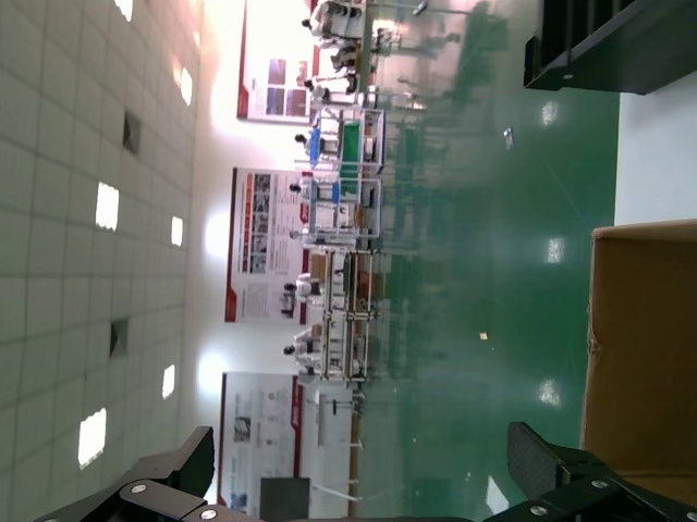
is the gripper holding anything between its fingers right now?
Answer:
No, the space between the fingers is empty.
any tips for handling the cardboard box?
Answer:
Grip it gently so the cardboard walls don't crush or tear.
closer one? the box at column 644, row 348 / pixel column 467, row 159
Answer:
box at column 644, row 348
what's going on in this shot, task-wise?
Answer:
People in light clothing are working along a row of benches and metal frames, while the gripper is open with nothing held in it.
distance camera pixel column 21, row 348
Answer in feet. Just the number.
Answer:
11.9
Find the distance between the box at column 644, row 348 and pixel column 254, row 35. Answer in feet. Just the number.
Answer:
25.8
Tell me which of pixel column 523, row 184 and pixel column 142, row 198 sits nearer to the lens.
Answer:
pixel column 523, row 184
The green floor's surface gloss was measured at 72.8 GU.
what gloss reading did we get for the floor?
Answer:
72.8 GU
